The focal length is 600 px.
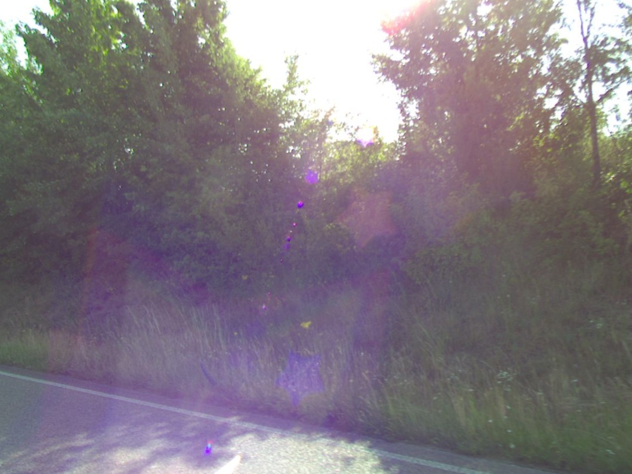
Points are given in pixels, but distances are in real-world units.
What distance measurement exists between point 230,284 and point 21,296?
8518mm

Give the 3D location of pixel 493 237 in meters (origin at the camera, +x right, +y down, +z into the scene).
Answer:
(2.82, 0.01, 9.89)

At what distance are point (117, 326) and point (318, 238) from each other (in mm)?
5133

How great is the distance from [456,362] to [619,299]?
2294 mm

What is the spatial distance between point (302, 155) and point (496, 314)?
7.57 metres

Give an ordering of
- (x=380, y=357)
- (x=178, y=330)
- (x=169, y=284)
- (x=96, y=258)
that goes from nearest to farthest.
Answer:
(x=380, y=357)
(x=178, y=330)
(x=169, y=284)
(x=96, y=258)

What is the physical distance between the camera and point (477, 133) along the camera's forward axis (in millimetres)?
10533

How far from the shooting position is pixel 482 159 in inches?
425

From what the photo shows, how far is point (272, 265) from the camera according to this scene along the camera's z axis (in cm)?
1275

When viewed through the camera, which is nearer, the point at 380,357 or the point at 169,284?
the point at 380,357

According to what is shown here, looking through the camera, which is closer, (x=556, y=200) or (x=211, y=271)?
(x=556, y=200)

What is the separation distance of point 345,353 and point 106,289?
886 centimetres

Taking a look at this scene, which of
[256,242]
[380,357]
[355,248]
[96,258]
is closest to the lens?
[380,357]

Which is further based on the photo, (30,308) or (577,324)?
(30,308)

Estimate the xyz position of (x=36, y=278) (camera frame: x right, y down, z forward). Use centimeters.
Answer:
(-891, 126, 1842)

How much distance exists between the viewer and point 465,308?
31.3ft

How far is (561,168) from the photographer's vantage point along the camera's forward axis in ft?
32.8

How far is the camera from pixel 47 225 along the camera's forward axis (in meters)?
16.9

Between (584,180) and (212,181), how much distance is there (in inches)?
305

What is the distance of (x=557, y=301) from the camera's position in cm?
892

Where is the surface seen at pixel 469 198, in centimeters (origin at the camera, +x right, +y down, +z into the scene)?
(249, -61, 1012)

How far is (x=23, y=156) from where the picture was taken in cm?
1470

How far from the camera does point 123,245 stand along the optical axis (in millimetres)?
14355
